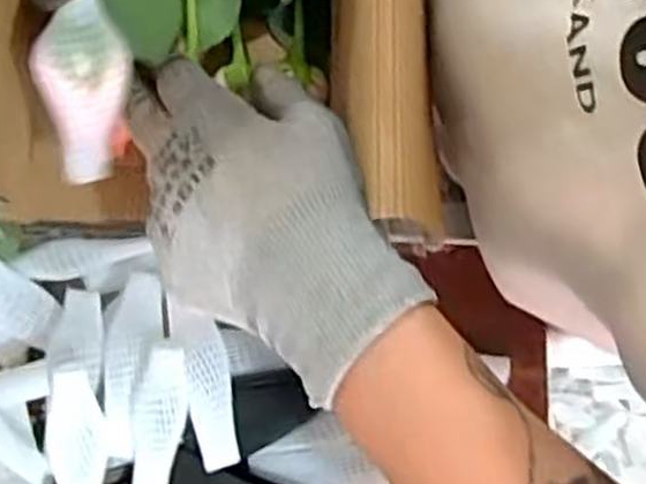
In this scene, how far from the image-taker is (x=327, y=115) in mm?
333

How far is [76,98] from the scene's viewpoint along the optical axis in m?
0.32

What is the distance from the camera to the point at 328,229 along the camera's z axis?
0.976ft

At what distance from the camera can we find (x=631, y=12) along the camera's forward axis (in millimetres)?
206

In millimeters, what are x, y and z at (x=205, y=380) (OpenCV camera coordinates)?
(-57, 65, 416)

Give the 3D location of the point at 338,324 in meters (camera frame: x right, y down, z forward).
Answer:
(0.005, 0.026, 0.287)

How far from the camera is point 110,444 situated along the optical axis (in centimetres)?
41.6

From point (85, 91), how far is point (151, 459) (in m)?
0.19

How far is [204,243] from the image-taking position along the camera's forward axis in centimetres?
31.2

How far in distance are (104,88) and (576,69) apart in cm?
17.9

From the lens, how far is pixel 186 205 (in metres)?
0.31

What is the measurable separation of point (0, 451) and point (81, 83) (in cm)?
18.6

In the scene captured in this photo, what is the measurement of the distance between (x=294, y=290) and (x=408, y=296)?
3.9 centimetres

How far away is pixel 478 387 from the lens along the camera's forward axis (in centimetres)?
28.9

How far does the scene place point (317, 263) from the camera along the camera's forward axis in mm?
295

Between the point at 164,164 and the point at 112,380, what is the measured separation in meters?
0.14

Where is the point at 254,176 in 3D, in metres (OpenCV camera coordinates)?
(-0.025, -0.024, 0.305)

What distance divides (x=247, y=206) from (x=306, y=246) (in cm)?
2.7
